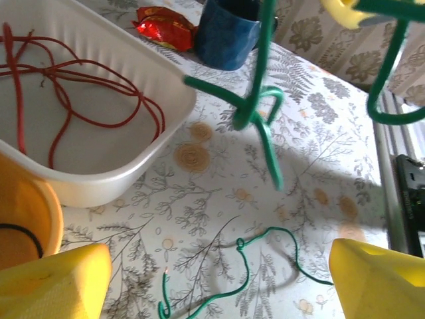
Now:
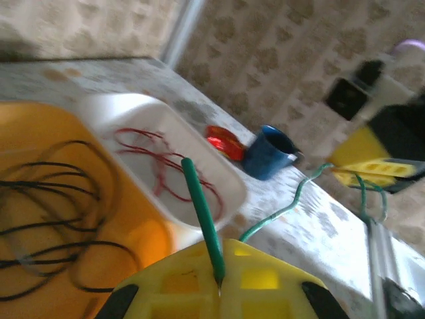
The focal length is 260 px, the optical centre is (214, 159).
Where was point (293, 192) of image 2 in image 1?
[275, 76]
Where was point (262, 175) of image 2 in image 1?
[228, 63]
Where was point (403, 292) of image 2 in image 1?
[420, 166]
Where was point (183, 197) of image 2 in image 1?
[107, 122]
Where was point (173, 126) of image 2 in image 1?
[65, 16]
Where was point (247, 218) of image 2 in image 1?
[213, 127]
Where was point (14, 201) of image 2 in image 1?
out of view
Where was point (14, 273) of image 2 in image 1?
out of view
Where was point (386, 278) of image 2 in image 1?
[397, 154]
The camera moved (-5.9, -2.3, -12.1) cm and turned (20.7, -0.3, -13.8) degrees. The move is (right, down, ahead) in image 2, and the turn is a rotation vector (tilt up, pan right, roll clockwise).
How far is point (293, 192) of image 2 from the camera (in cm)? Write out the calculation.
In image 1: (275, 76)
Lens distortion: small
Without the rotation = (275, 76) rotated by (-20.7, 0.3, 13.8) degrees = (280, 188)
Parallax in x = 280 - 293 = -13 px
Pixels from centre = 280 - 214 = 66 px
Depth = (focal length · move right - pixels from centre · move ahead) / parallax = (260 · (-5.9) - 66 · (-12.1)) / (-13) = (-1534 - (-798.6)) / (-13) = -735.4 / (-13) = 56.6 cm
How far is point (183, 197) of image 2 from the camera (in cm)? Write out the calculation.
In image 1: (107, 122)
Lens distortion: small
Without the rotation = (107, 122) rotated by (-20.7, 0.3, 13.8) degrees = (109, 192)
Parallax in x = 109 - 183 = -74 px
Pixels from centre = 109 - 214 = -105 px
Depth = (focal length · move right - pixels from centre · move ahead) / parallax = (260 · (-5.9) - (-105) · (-12.1)) / (-74) = (-1534 - 1270.5) / (-74) = -2804.5 / (-74) = 37.9 cm
